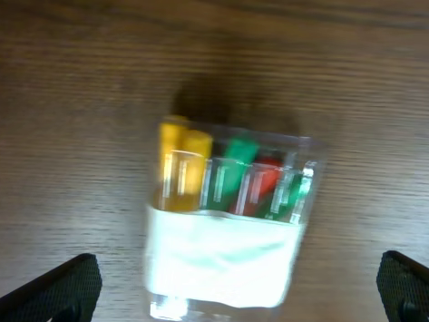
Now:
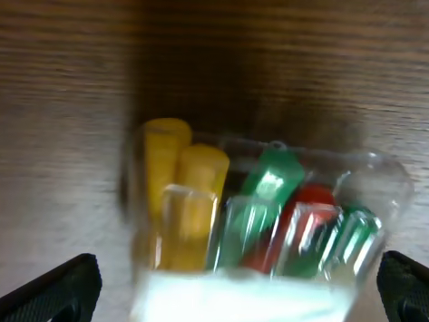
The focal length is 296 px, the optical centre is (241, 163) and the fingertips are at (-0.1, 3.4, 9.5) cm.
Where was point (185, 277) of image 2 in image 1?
[182, 214]
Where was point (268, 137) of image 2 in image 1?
[237, 126]
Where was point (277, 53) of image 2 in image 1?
[241, 75]
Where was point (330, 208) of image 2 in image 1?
[276, 167]
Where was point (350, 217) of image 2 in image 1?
[289, 173]
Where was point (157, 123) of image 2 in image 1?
[167, 116]
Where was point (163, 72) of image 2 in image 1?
[173, 87]
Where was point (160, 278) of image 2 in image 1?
[166, 216]
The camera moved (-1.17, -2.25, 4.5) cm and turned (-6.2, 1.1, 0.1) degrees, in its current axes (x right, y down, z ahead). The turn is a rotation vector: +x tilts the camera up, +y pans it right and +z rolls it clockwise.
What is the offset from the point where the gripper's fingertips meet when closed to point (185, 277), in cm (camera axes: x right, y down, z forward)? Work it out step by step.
Same point in image 1: (182, 214)
Lens distortion: small
Without the rotation = (182, 214) rotated by (6.2, -1.1, -0.1) degrees = (177, 182)
Parallax in y = 182 - 277 = -95 px
Pixels from centre = 182 - 163 = 19 px
Depth = (focal length * move down - pixels from centre * move ahead) / parallax = (296 * (-2.25) - 19 * 4.5) / (-95) = (-666 - 85.5) / (-95) = -751.5 / (-95) = 7.9 cm
Right of the camera = (x - centre x) * depth / focal length = (185 - 241) * 7.9 / 296 = -1.5 cm
Down from the camera = (y - centre y) * depth / focal length = (277 - 163) * 7.9 / 296 = 3.0 cm
Offset = (right, down, depth) - fingertips = (-1.5, 3.0, 7.9) - (-0.1, 3.4, 9.5) = (-1.4, -0.4, -1.6) cm
Is that point where the fingertips would close? yes
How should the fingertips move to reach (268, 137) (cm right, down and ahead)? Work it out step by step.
Same point in image 1: (237, 126)
Lens distortion: small
Without the rotation = (237, 126) rotated by (6.2, -1.1, -0.1) degrees = (231, 93)
Parallax in y = 93 - 137 = -44 px
Pixels from centre = 93 - 163 = -70 px
Depth = (focal length * move down - pixels from centre * move ahead) / parallax = (296 * (-2.25) - (-70) * 4.5) / (-44) = (-666 - (-315)) / (-44) = -351 / (-44) = 8.0 cm
Right of the camera = (x - centre x) * depth / focal length = (268 - 241) * 8.0 / 296 = 0.7 cm
Down from the camera = (y - centre y) * depth / focal length = (137 - 163) * 8.0 / 296 = -0.7 cm
Offset = (right, down, depth) - fingertips = (0.7, -0.7, 8.0) - (-0.1, 3.4, 9.5) = (0.8, -4.1, -1.5) cm
Is that point where the fingertips would close? no
